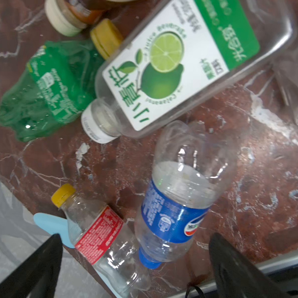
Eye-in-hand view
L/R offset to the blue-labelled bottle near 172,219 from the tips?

right 30 mm

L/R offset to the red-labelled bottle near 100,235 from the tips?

left 41 mm

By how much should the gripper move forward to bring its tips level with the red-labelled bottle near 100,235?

73 mm

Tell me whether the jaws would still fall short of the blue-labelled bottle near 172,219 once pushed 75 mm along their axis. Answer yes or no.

no

